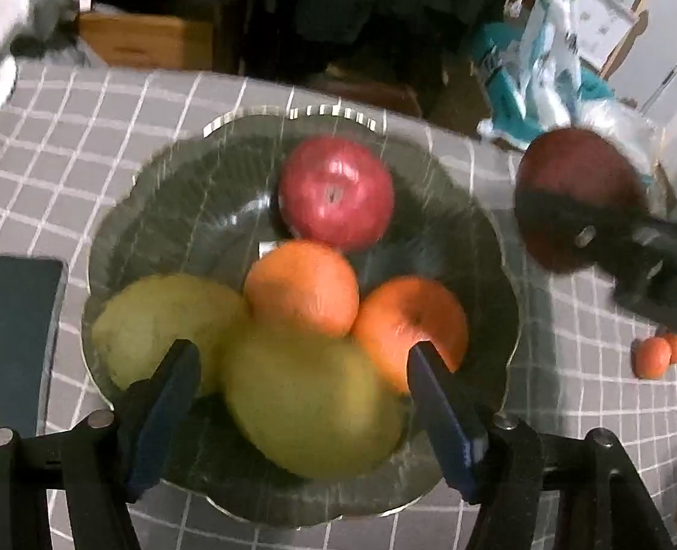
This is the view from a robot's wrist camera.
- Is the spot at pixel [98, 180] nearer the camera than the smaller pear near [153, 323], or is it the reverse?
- The smaller pear near [153, 323]
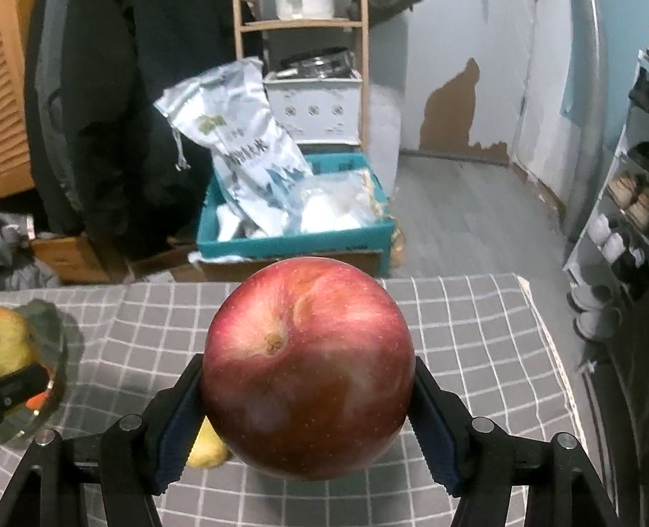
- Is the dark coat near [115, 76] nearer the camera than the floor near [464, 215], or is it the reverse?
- The dark coat
